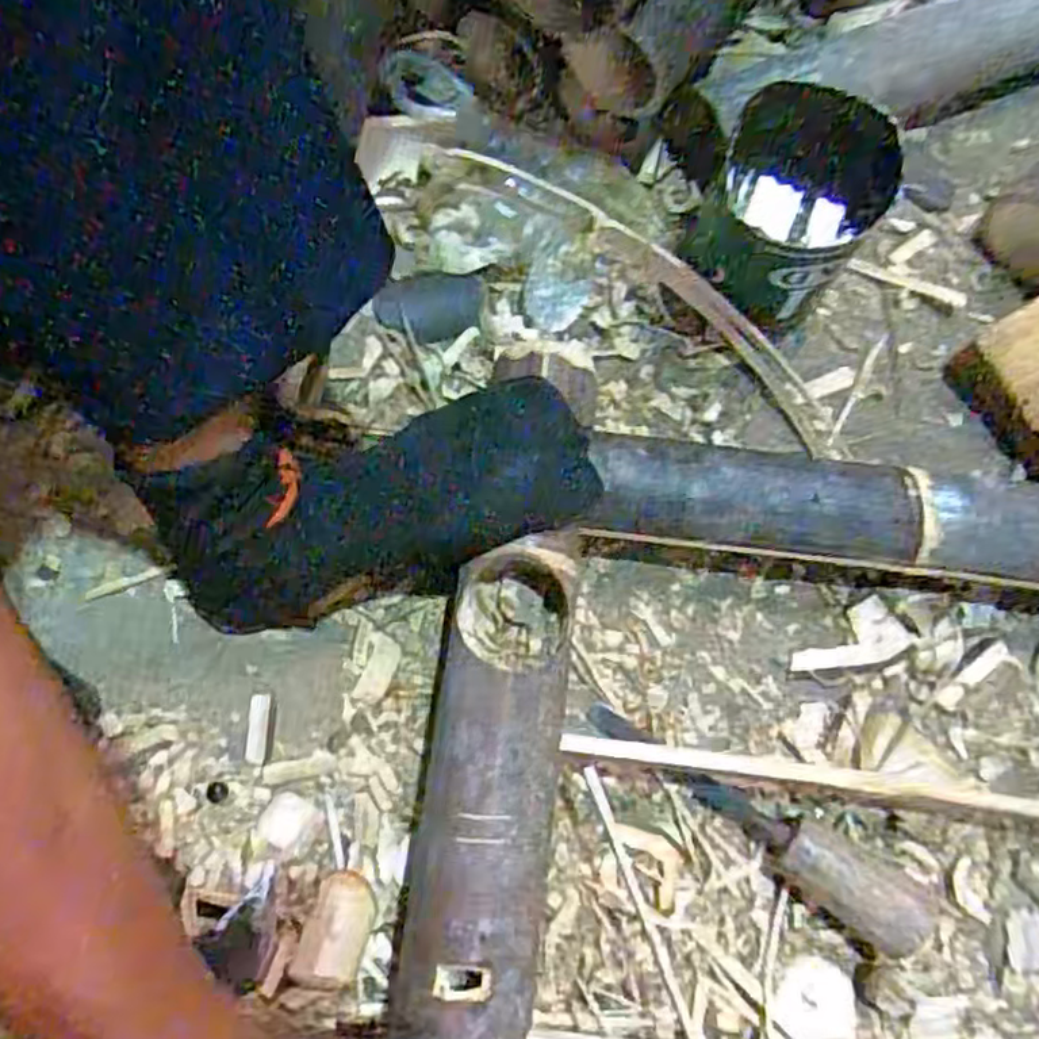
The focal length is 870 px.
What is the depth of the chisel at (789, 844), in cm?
48.3
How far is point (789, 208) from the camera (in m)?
0.500
